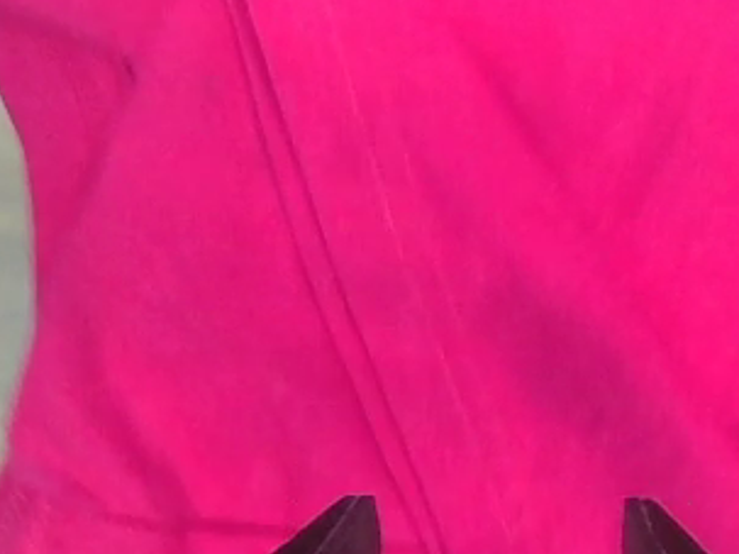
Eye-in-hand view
Please determine how far apart point (737, 184) and point (520, 477) are. In millimeters, please. Roughly is fine. Reply in plain English.
Answer:
It's about 87 millimetres.
distance from point (257, 135) to point (225, 474) in millimeters? Roughly is fine. Reply in plain English.
Answer:
Estimated: 79 millimetres.
Give the depth of point (257, 135) relative to the camera. In millimeters, please. Roughly is fine. Reply in plain English.
Answer:
Approximately 217 millimetres.
the depth at point (737, 184) in millimeters? Roughly is fine. Reply in plain English.
Answer:
215 millimetres or so.
